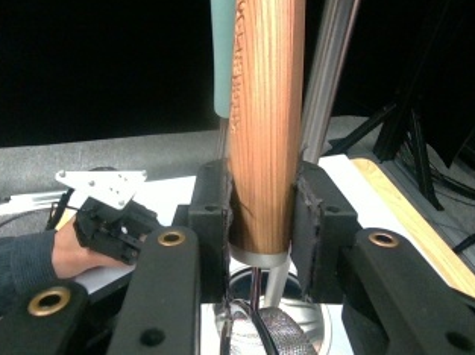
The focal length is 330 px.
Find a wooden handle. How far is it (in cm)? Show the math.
Position in the image: (269, 15)
Endpoints: (229, 126), (299, 129)
Size in pixels = √((299 - 229)² + (129 - 126)²) = 70 px
True size ≈ 2.0 cm
Depth = focal length · true size / size in pixels = 330 · 2.0 / 70 = 9.4 cm
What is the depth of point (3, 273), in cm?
37.2
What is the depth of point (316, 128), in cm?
20.6
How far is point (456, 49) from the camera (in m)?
1.197
